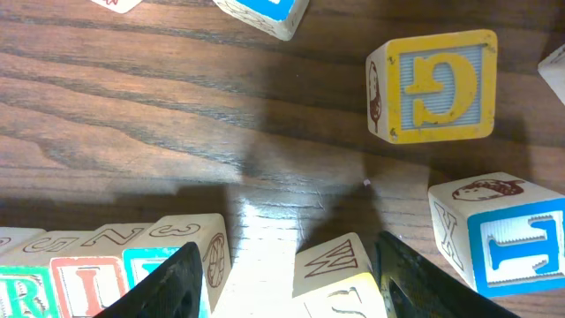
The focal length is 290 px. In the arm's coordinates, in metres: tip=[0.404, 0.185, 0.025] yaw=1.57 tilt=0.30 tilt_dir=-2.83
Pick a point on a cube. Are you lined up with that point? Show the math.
Cube: pixel (430, 71)
Where the gripper would land: (286, 226)
Error right in the picture ≈ 0.043 m
Error up in the picture ≈ 0.060 m
Picture right, in the arm's axes = (cos(yaw), sin(yaw)) = (cos(1.57), sin(1.57)) = (0.001, 1.000)
Picture up, in the arm's axes = (-sin(yaw), cos(yaw)) = (-1.000, 0.001)
Move = error right · picture right + error up · picture up = 0.043 · (0.001, 1.000) + 0.060 · (-1.000, 0.001) = (-0.060, 0.043) m
New position = tip + move = (0.404, 0.185) + (-0.060, 0.043) = (0.344, 0.228) m
Length of the move = √((-0.060)² + 0.043²) = 0.074 m
Lined up (within 0.02 m)? 0.074 ≥ 0.02, so no
